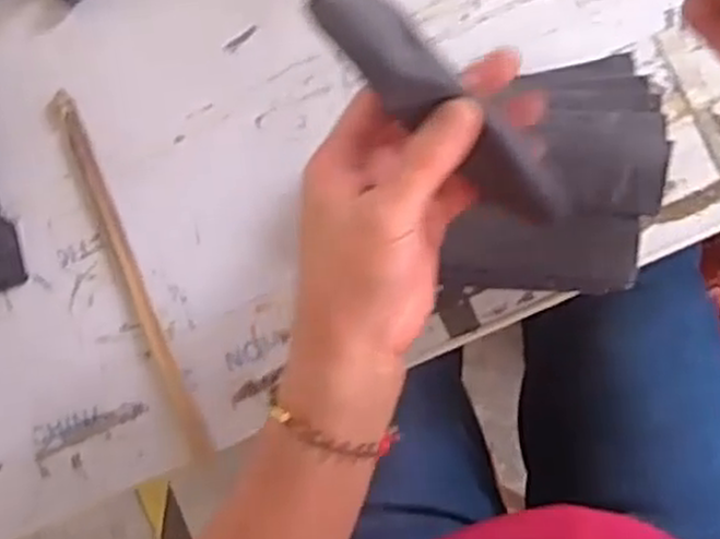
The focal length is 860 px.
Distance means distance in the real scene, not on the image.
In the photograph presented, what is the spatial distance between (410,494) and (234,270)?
0.212 m

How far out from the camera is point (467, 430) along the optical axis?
0.661m

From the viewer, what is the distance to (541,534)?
1.713 feet

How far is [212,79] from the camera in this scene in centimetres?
58.1

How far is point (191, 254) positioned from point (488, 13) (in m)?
0.251

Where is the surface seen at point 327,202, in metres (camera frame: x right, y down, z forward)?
(-0.014, -0.029, 0.374)

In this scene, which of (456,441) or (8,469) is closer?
(8,469)

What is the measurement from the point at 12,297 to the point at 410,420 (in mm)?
297

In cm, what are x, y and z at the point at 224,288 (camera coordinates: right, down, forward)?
(-9.0, 1.3, 56.9)

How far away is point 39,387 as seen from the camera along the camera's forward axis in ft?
1.901

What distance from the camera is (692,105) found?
1.778ft

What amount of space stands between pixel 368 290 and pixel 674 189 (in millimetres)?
273

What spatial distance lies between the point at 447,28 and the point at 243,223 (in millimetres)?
184

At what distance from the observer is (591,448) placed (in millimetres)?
617

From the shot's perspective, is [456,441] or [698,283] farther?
[456,441]

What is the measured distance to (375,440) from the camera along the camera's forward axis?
0.395 meters

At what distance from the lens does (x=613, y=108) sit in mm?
489

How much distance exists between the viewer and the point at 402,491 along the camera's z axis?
0.630 meters

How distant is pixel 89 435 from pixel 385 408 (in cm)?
26.4

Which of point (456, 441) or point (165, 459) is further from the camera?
point (456, 441)

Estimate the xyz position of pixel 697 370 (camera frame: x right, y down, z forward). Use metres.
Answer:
(0.226, 0.068, 0.579)
